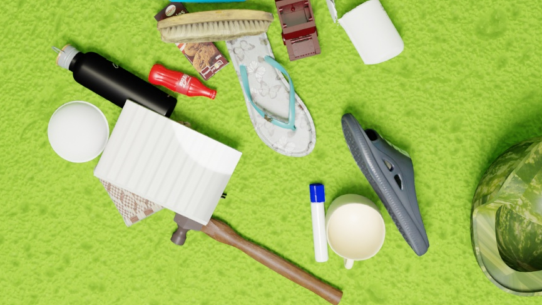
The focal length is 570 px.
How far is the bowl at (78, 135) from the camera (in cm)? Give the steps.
Opposite edges: (47, 132), (109, 132)
True size across the line of sight ≈ 10.9 cm
Apparent size = 109 - 47 = 62 px
Distance = focal length · true size / apparent size = 570 · 10.9 / 62 = 100.2 cm
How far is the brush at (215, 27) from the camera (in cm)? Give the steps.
Opposite edges: (157, 29), (273, 19)
True size across the line of sight ≈ 19.3 cm
Apparent size = √((273 - 157)² + (29 - 19)²) = 116 px
Distance = focal length · true size / apparent size = 570 · 19.3 / 116 = 94.8 cm
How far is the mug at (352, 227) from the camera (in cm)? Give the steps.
Opposite edges: (349, 193), (349, 269)
True size across the line of sight ≈ 12.6 cm
Apparent size = 269 - 193 = 76 px
Distance = focal length · true size / apparent size = 570 · 12.6 / 76 = 94.5 cm
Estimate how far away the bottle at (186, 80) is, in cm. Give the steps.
Opposite edges: (149, 71), (216, 95)
True size across the line of sight ≈ 12.3 cm
Apparent size = √((216 - 149)² + (95 - 71)²) = 71 px
Distance = focal length · true size / apparent size = 570 · 12.3 / 71 = 98.7 cm
